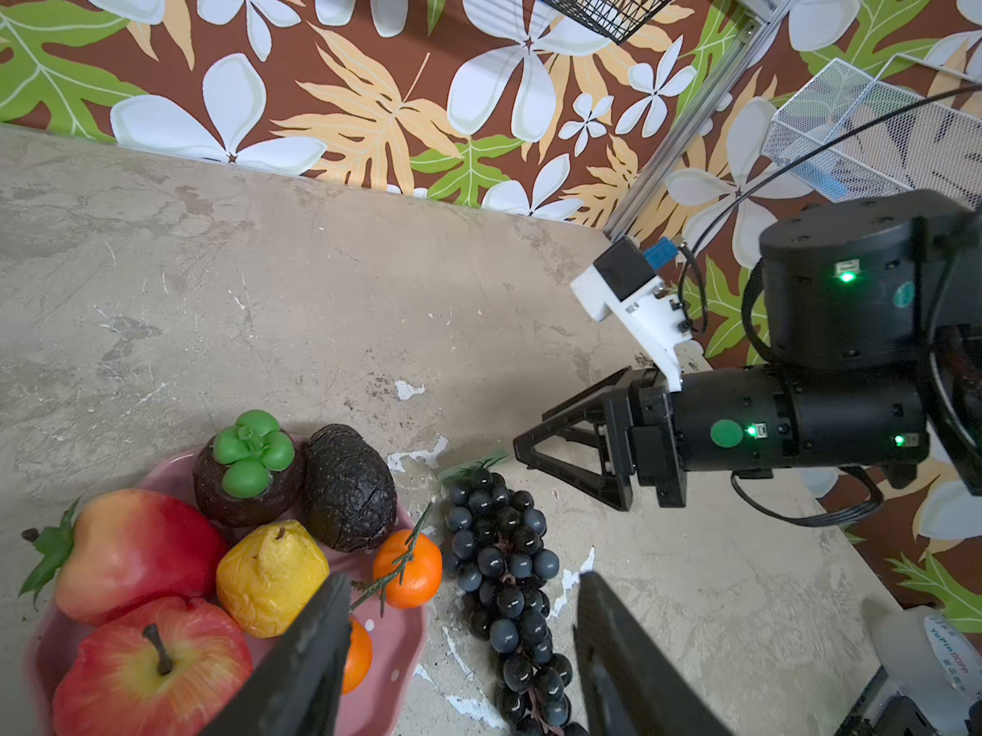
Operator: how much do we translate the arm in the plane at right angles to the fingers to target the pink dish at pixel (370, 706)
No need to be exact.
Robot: Left by 53 mm; down by 182 mm
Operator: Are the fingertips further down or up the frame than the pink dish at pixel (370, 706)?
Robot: Up
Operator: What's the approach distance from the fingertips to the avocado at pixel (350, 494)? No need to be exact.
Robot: 126 mm
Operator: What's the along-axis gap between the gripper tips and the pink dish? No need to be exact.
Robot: 65 mm
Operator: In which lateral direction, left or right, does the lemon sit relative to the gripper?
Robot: Left
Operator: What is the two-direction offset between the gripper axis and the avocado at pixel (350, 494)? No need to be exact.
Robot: Left by 68 mm; down by 90 mm
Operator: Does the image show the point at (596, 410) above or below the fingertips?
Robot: Above
